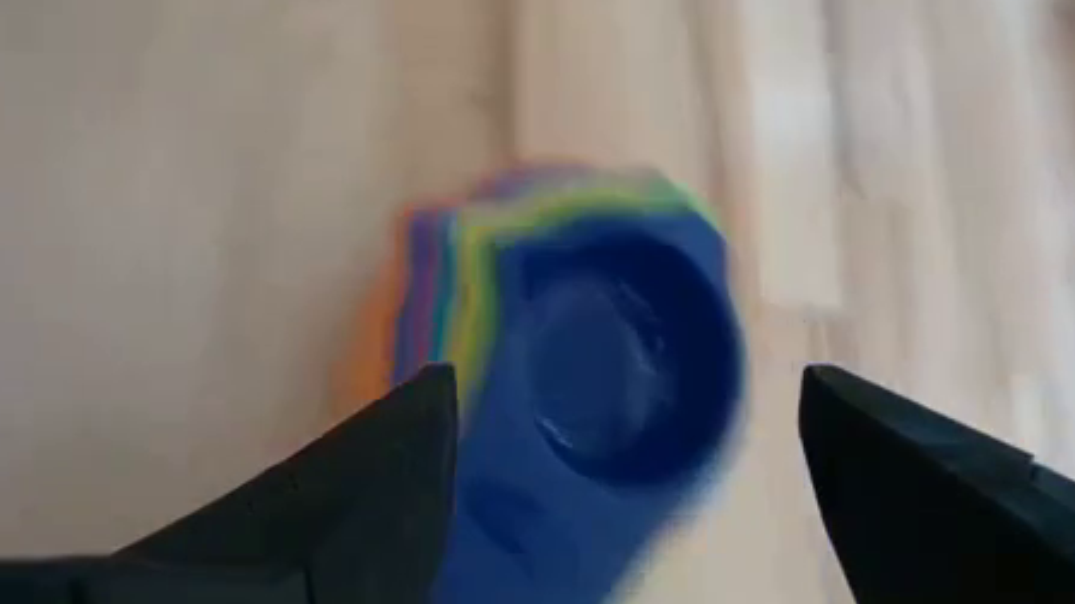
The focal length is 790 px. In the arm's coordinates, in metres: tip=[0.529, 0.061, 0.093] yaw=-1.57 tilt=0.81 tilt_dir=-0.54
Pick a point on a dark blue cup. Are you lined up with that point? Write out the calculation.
Dark blue cup: at (621, 364)
Spot straight below the gripper: (544, 413)
Error right in the picture ≈ 0.019 m
Error up in the picture ≈ 0.010 m
Picture right, in the arm's axes = (cos(yaw), sin(yaw)) = (cos(-1.57), sin(-1.57)) = (0.001, -1.000)
Picture up, in the arm's axes = (-sin(yaw), cos(yaw)) = (1.000, 0.001)
Move = error right × picture right + error up × picture up = 0.019 × (0.001, -1.000) + 0.010 × (1.000, 0.001) = (0.010, -0.019) m
New position = tip + move = (0.529, 0.061) + (0.010, -0.019) = (0.539, 0.042) m
Distance to move = √(0.010² + (-0.019)²) = 0.021 m
Lined up (within 0.02 m)? 0.021 ≥ 0.02, so no
